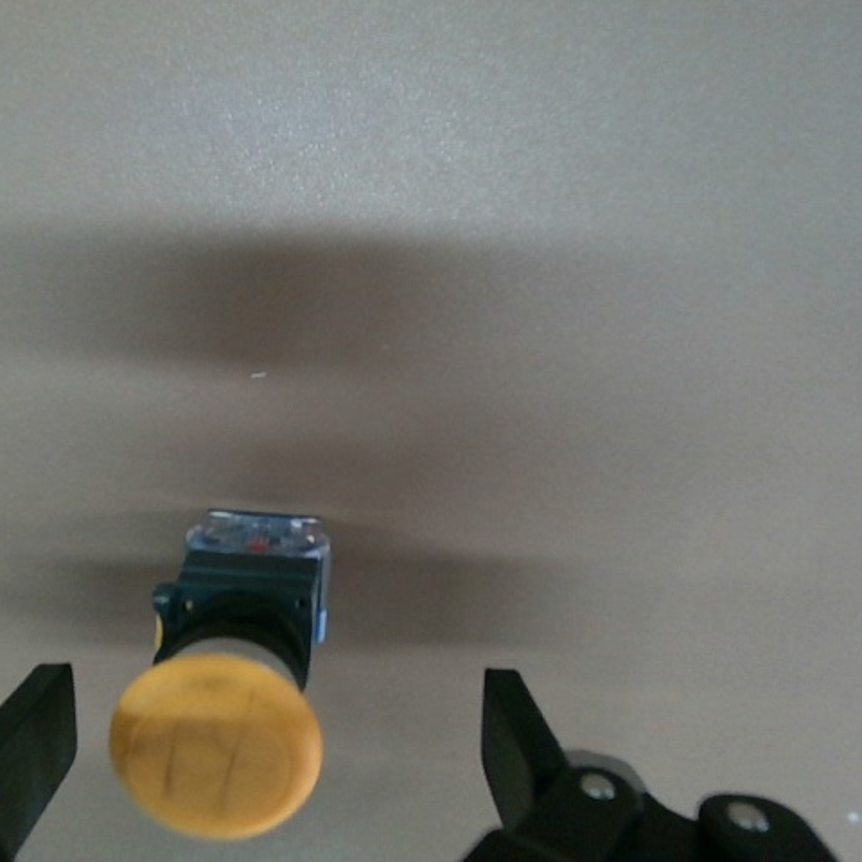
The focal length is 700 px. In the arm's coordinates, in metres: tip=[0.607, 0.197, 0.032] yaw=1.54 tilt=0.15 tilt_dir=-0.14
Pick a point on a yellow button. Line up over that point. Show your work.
Yellow button: pixel (216, 740)
Spot straight below the gripper: (285, 686)
Gap right in the picture ≈ -0.009 m
Gap up in the picture ≈ 0.017 m (as if seen from straight overhead; perspective puts the point's pixel below the landing spot)
Picture right, in the arm's axes = (cos(yaw), sin(yaw)) = (cos(1.54), sin(1.54)) = (0.031, 1.000)
Picture up, in the arm's axes = (-sin(yaw), cos(yaw)) = (-1.000, 0.031)
Move = gap right × picture right + gap up × picture up = -0.009 × (0.031, 1.000) + 0.017 × (-1.000, 0.031) = (-0.017, -0.008) m
New position = tip + move = (0.607, 0.197) + (-0.017, -0.008) = (0.590, 0.189) m
Length of the move = √((-0.017)² + (-0.008)²) = 0.019 m
Lined up to begin with (within 0.02 m)? 0.019 < 0.02, so yes
